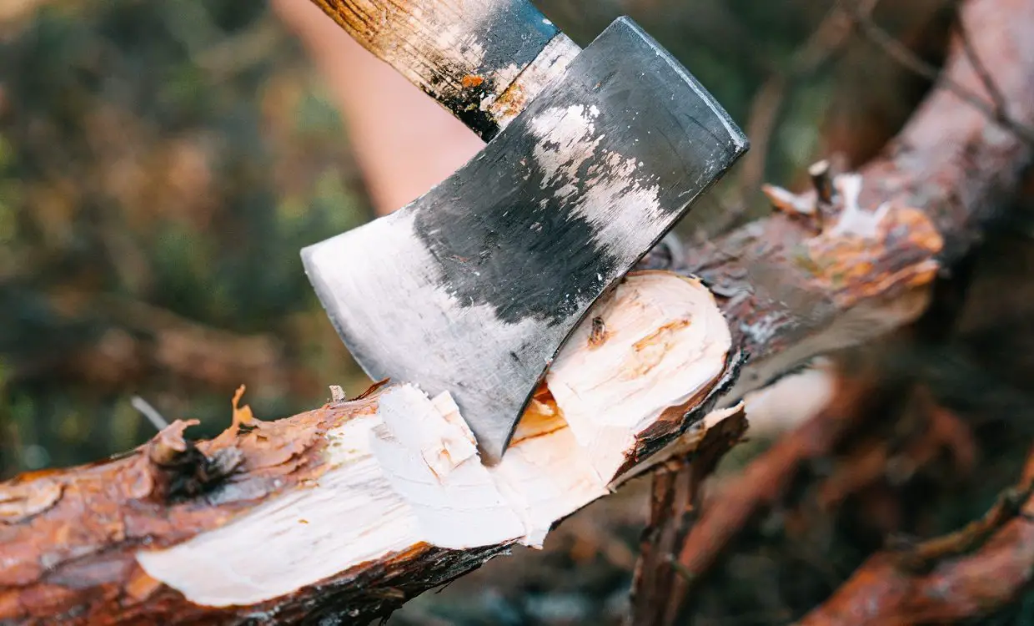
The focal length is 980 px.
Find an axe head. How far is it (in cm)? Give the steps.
Pixel: (529, 232)
Edge pixels: (370, 375), (696, 83)
Apparent size = sqrt((696 - 370)^2 + (375 - 83)^2) = 438 px
Physical size ≈ 14.0 cm
Depth = focal length * physical size / apparent size = 980 * 14.0 / 438 = 31.3 cm
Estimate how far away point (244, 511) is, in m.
0.28
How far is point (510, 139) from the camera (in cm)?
31.2
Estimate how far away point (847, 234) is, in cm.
40.8
